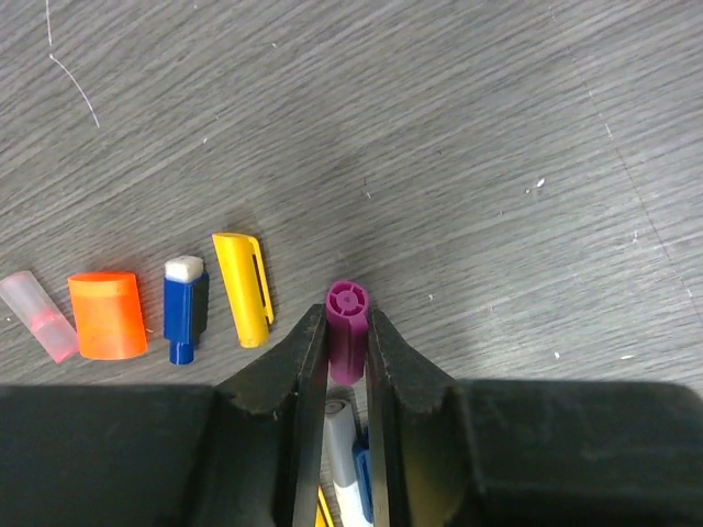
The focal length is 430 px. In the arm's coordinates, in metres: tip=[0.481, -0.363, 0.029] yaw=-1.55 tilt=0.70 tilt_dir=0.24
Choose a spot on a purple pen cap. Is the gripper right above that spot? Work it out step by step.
Purple pen cap: at (347, 335)
Going straight down, the gripper lands at: (345, 314)
Error right in the image ~ 0.005 m
Error up in the image ~ 0.000 m
Image right, in the arm's axes = (cos(yaw), sin(yaw)) = (cos(-1.55), sin(-1.55)) = (0.021, -1.000)
Image up, in the arm's axes = (-sin(yaw), cos(yaw)) = (1.000, 0.021)
Move = error right * image right + error up * image up = 0.005 * (0.021, -1.000) + 0.000 * (1.000, 0.021) = (0.000, -0.005) m
New position = tip + move = (0.481, -0.363) + (0.000, -0.005) = (0.481, -0.368) m
Distance to move = sqrt(0.000**2 + (-0.005)**2) = 0.005 m
Lined up (within 0.02 m)? 0.005 < 0.02, so yes
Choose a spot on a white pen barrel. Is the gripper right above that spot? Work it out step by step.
White pen barrel: at (343, 456)
Going straight down, the gripper lands at: (345, 314)
Error right in the image ~ 0.000 m
Error up in the image ~ -0.055 m
Image right, in the arm's axes = (cos(yaw), sin(yaw)) = (cos(-1.55), sin(-1.55)) = (0.021, -1.000)
Image up, in the arm's axes = (-sin(yaw), cos(yaw)) = (1.000, 0.021)
Move = error right * image right + error up * image up = 0.000 * (0.021, -1.000) + (-0.055) * (1.000, 0.021) = (-0.055, -0.001) m
New position = tip + move = (0.481, -0.363) + (-0.055, -0.001) = (0.426, -0.364) m
Distance to move = sqrt((-0.055)**2 + (-0.001)**2) = 0.055 m
Lined up (within 0.02 m)? 0.055 >= 0.02, so no
